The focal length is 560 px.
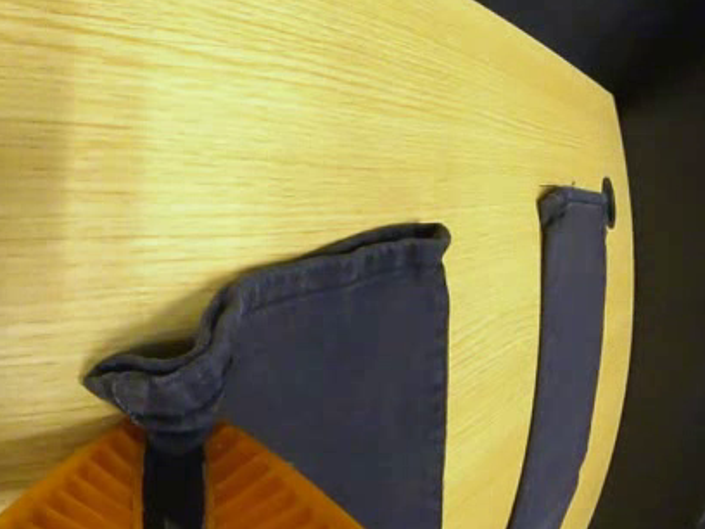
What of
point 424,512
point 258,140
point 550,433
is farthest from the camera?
point 550,433

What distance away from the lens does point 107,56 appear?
0.133 m

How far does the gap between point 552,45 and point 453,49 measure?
1.671 feet

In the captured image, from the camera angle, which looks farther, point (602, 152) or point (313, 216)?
point (602, 152)

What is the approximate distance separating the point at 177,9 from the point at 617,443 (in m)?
0.790

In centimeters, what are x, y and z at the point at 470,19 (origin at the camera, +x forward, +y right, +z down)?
(32.5, 8.7, -17.3)

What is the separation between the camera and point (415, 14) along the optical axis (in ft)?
0.879

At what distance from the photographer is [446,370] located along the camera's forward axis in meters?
0.262

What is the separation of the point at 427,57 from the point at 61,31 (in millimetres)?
199

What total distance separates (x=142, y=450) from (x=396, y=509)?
0.508ft

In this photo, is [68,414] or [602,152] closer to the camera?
[68,414]

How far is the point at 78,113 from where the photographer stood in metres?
0.126

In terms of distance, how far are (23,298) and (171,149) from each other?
0.215 feet

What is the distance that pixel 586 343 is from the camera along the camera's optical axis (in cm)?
46.1

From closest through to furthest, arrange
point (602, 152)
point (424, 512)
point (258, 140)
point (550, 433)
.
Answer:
point (258, 140), point (424, 512), point (550, 433), point (602, 152)

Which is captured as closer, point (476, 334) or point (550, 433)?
point (476, 334)

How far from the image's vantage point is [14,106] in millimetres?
112

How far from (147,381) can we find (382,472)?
0.445 feet

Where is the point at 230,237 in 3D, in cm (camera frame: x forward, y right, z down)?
(16.8, -3.8, -0.9)

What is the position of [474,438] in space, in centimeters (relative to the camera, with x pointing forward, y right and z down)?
(30.8, 7.7, 11.4)

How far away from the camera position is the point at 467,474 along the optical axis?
0.306 m

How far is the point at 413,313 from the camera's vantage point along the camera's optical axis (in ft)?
0.780

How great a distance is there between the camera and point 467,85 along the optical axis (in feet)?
1.001
